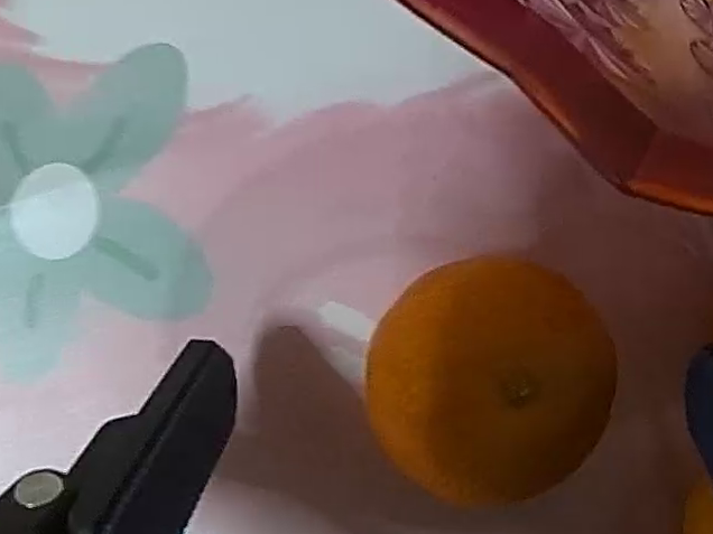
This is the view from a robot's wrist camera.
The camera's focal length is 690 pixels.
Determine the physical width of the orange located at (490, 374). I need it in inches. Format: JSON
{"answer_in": 1.7}
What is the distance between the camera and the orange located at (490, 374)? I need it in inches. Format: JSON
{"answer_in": 4.2}
